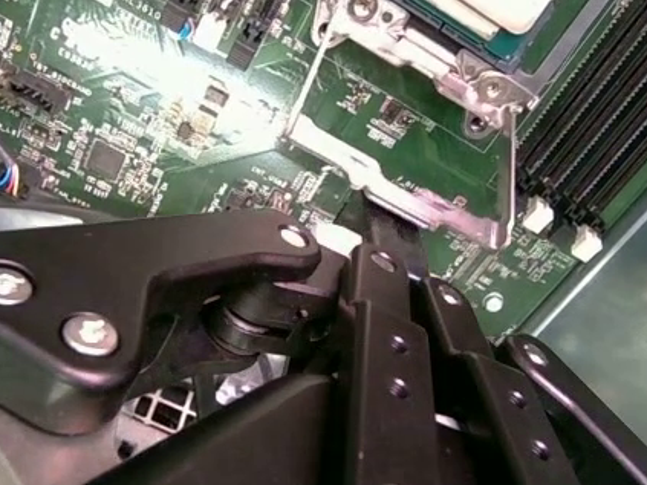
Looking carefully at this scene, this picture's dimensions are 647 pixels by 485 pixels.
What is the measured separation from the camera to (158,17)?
18.4 centimetres

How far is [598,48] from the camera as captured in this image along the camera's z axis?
0.596 feet

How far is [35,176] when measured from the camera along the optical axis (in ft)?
0.691

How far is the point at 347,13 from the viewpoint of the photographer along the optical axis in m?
0.178

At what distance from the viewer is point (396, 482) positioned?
0.066 m

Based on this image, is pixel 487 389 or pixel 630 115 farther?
pixel 630 115

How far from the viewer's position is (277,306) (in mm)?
110

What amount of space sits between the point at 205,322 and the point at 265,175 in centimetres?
10.4

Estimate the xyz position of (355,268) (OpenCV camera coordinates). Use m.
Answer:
(0.006, 0.005, 0.116)

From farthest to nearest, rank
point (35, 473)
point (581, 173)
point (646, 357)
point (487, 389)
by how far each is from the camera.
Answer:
point (581, 173) > point (646, 357) > point (487, 389) > point (35, 473)

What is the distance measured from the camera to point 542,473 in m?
0.078

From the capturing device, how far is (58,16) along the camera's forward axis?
0.606 ft

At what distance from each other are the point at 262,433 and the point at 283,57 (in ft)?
0.460

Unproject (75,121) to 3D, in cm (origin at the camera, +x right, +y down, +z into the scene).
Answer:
(-8.2, -4.0, 20.0)

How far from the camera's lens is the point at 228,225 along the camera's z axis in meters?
0.108

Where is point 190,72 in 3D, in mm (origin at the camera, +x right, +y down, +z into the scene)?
(-42, -53, 192)

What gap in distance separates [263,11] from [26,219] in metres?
0.126

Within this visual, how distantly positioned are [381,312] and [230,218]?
33 millimetres

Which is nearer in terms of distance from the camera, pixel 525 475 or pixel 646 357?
pixel 525 475

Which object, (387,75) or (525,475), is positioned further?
(387,75)

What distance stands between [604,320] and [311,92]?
4.76 inches

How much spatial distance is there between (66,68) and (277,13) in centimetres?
7.0

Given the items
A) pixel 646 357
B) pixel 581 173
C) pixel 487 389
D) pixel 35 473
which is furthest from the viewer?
pixel 581 173
